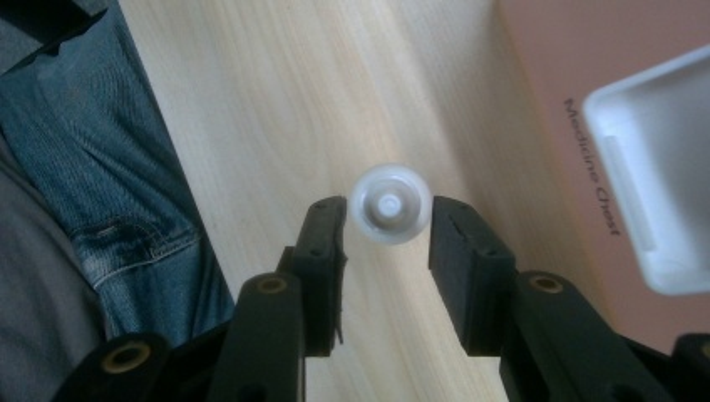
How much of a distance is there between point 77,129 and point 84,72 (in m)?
0.04

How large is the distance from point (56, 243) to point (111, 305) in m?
0.05

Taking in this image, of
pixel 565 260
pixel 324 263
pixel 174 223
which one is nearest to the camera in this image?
pixel 324 263

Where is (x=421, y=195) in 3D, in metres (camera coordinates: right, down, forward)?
(0.019, -0.002, 0.102)

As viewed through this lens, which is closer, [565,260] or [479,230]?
[479,230]

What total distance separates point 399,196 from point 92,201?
23.4cm

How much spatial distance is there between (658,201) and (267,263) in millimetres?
163

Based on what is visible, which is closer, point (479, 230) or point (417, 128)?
point (479, 230)

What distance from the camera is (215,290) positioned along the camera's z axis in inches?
10.21

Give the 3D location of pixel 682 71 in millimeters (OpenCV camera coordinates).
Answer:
(63, -25, 69)

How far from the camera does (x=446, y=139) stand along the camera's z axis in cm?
18.1

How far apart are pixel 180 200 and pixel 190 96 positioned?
0.09 m

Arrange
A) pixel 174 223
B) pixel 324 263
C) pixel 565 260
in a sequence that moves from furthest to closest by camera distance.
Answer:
pixel 174 223 → pixel 565 260 → pixel 324 263

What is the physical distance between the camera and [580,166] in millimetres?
150

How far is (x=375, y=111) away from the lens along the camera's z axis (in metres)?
0.18

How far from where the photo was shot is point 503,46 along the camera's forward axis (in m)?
0.18

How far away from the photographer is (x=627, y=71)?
0.337 ft

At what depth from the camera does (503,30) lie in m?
0.18

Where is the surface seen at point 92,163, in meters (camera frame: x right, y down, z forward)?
(-0.177, -0.025, 0.244)

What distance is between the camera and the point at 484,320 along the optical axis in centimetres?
7.3

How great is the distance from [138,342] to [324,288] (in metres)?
0.03

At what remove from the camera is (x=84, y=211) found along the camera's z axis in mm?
238
